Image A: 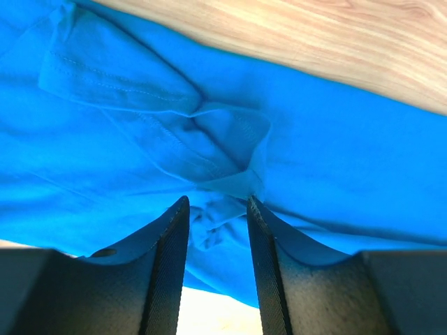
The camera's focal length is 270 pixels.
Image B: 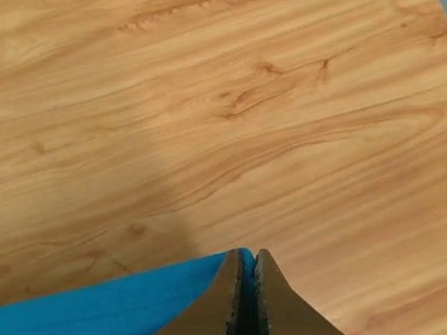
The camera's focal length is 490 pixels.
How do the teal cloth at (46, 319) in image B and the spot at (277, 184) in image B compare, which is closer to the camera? The teal cloth at (46, 319) in image B
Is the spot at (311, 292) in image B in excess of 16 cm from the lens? Yes
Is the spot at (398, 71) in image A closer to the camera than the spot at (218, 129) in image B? Yes
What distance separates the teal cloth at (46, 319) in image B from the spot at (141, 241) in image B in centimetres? Approx. 7.5 cm
